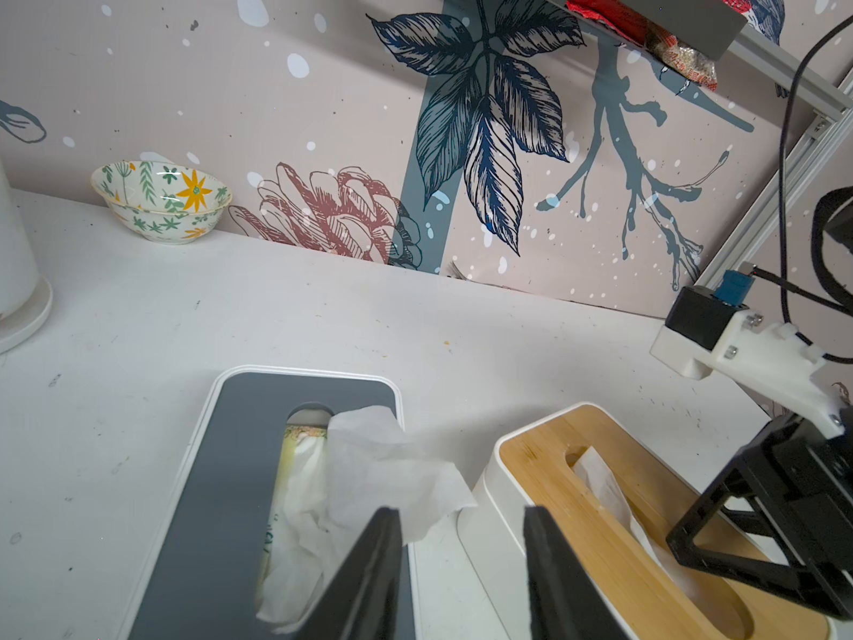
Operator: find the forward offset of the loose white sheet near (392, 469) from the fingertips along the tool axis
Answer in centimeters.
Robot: roughly 7.4 centimeters
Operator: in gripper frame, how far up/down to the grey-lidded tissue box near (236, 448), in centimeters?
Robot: 7.0 centimeters down
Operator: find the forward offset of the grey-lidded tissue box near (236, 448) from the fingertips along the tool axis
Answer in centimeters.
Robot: roughly 9.1 centimeters
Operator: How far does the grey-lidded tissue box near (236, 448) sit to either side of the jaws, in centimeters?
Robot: 13.2 centimeters left
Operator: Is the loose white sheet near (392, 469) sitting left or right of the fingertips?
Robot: left
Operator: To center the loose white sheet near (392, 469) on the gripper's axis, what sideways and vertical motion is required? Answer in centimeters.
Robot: 3.8 centimeters left; 6.6 centimeters down
